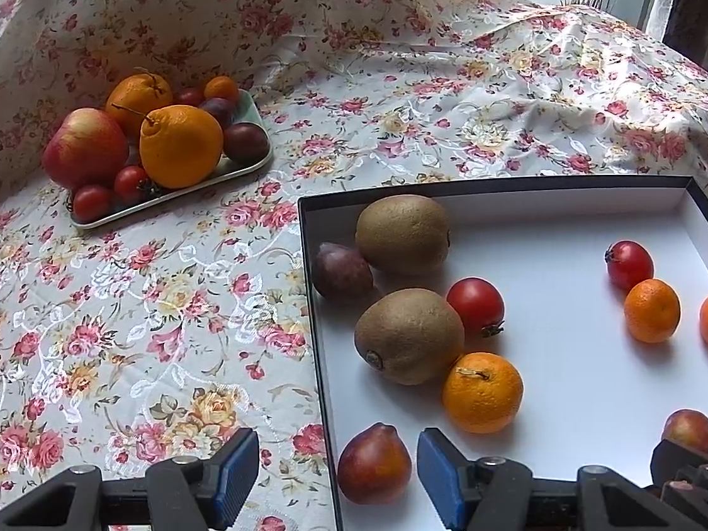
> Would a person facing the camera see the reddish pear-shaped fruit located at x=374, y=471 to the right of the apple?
no
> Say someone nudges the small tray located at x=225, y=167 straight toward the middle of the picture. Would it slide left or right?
right
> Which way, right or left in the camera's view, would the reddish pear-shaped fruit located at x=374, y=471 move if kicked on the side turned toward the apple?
right
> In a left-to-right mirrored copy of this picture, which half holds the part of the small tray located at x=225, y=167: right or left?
right
